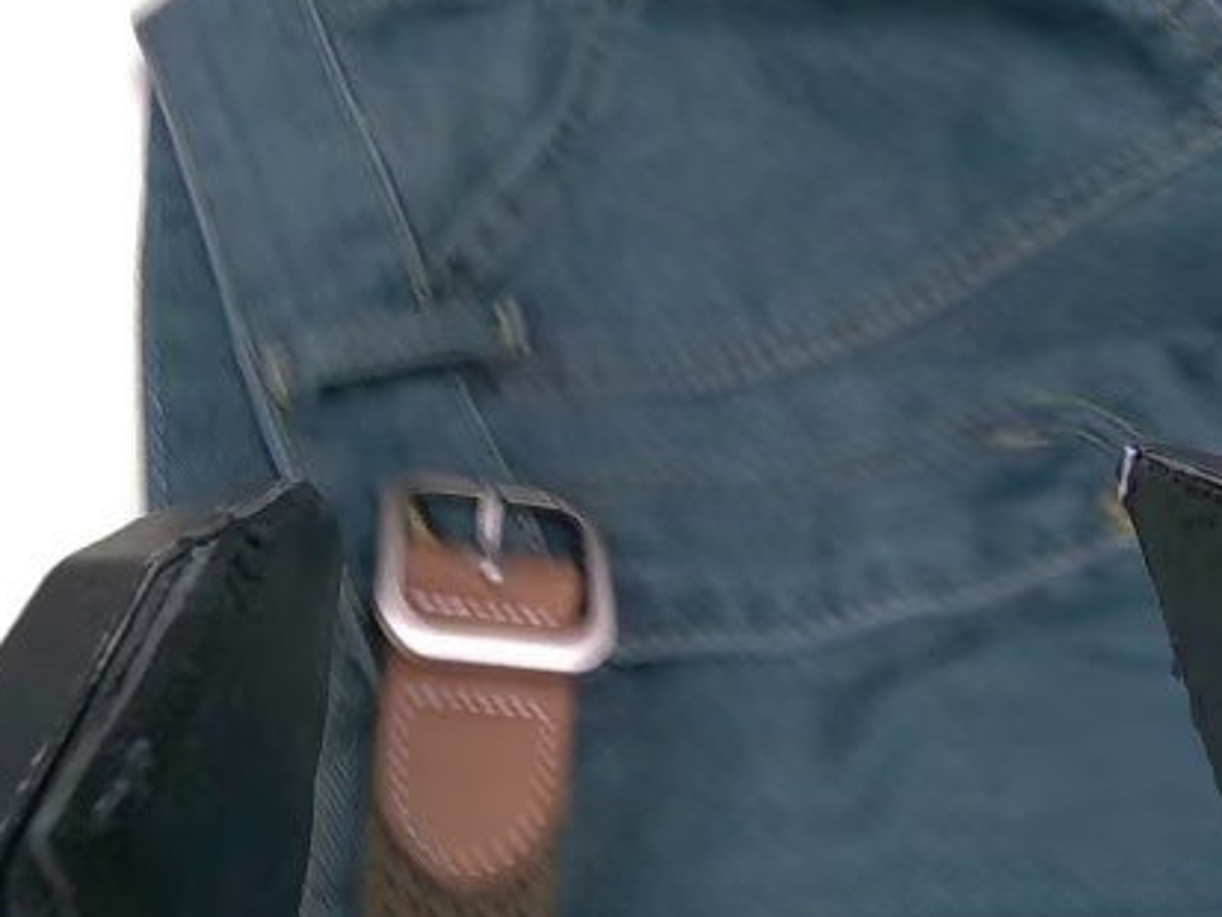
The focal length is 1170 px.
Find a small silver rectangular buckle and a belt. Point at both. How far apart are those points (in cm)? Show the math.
Small silver rectangular buckle: at (575, 649), depth ~ 17.1 cm
Belt: at (498, 634), depth ~ 16.7 cm
Gap in the image plane ~ 1.1 cm
Depth gap = 17.1 - 16.7 = 0.4 cm
Distance = sqrt(gap in the image plane**2 + depth gap**2) = sqrt(1.1**2 + 0.4**2) = 1.2 cm
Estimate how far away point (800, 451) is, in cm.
22.3
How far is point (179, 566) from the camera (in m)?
0.071
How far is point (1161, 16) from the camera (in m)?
0.233
